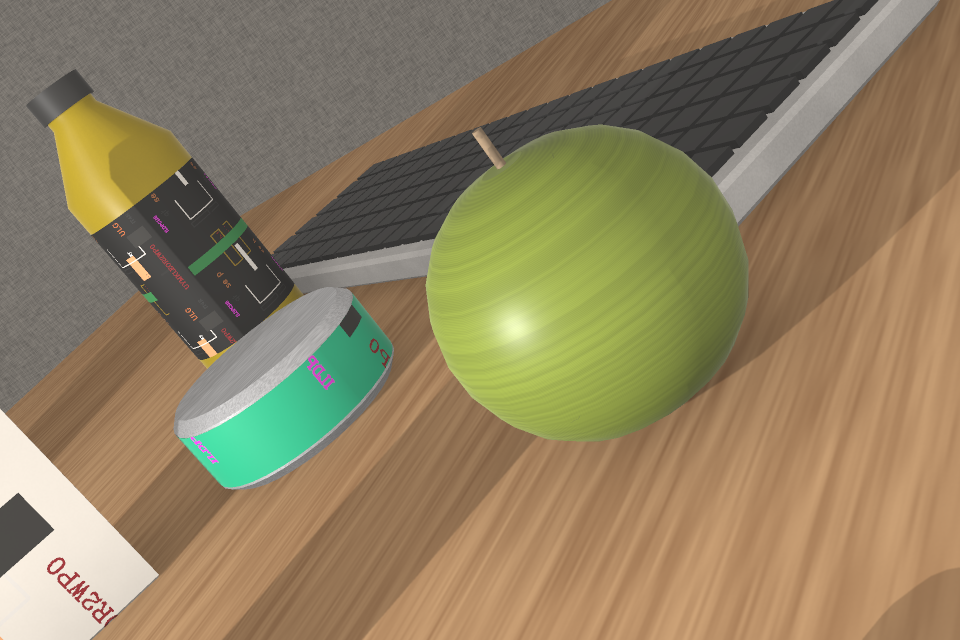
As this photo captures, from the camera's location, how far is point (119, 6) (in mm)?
3406

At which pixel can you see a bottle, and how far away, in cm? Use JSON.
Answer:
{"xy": [162, 220], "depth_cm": 54.8}

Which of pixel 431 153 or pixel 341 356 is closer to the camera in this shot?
pixel 341 356

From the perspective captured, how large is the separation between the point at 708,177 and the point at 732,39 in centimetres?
20.7

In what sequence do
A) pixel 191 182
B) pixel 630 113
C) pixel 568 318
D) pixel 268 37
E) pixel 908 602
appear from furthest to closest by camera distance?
pixel 268 37 > pixel 191 182 > pixel 630 113 > pixel 568 318 > pixel 908 602

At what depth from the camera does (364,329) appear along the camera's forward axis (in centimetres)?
42.1

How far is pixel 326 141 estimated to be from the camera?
3.640 metres

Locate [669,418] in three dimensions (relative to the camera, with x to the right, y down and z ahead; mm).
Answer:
(46, 24, 272)

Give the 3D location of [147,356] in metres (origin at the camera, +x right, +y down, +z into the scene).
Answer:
(-0.230, 0.025, 0.786)

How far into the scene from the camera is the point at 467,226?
25.3cm

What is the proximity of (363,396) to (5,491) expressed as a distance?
0.124 meters

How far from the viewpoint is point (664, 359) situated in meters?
0.243

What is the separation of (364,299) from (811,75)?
0.825 feet

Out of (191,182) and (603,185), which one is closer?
(603,185)

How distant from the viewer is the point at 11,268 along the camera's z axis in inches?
136.38

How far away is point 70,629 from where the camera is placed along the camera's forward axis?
0.390 m

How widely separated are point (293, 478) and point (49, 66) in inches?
130.93

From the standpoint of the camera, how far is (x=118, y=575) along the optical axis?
397mm
